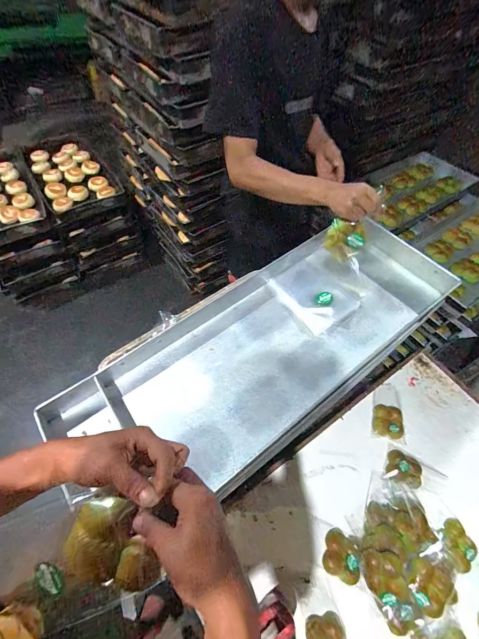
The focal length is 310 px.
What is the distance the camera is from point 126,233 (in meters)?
1.87

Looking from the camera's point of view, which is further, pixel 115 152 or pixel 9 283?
pixel 115 152

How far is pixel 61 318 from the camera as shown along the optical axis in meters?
1.95

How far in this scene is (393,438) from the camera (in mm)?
1121

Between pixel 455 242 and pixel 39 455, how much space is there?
160.9 centimetres

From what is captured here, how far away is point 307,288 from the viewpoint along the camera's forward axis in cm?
85.4

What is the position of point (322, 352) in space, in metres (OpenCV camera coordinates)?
(0.201, 0.079, 0.753)

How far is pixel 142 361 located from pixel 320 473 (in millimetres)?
728

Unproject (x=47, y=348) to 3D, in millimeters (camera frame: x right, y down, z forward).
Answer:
(-1201, 179, 1954)

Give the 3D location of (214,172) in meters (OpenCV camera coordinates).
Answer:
(-0.103, -0.606, 1.287)

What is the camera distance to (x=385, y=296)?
2.725 ft

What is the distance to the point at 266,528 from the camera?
37.88 inches

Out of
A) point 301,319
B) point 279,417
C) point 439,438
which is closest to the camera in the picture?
point 279,417

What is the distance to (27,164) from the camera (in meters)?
1.99

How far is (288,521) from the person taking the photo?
0.97 metres

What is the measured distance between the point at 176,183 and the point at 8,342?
56.32 inches

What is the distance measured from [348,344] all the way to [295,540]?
0.64 m

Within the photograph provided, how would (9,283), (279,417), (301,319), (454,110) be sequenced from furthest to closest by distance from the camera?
(9,283)
(454,110)
(301,319)
(279,417)

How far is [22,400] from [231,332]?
1.78m

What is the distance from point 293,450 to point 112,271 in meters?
1.53

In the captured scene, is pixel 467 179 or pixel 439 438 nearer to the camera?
pixel 439 438

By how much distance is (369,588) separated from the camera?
0.86m
